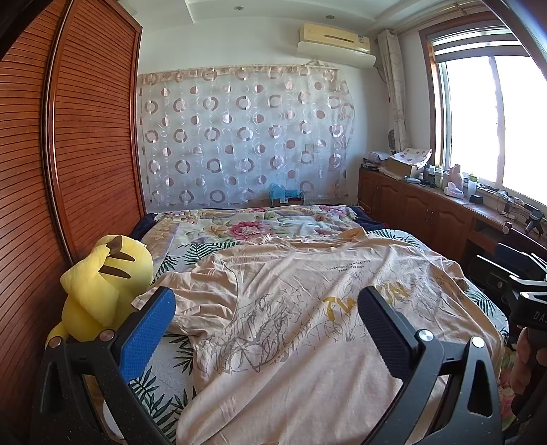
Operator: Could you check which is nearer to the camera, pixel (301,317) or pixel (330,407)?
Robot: pixel (330,407)
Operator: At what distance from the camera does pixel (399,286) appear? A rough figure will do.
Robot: 345 mm
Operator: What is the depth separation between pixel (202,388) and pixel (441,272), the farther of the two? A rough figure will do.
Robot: 178 mm
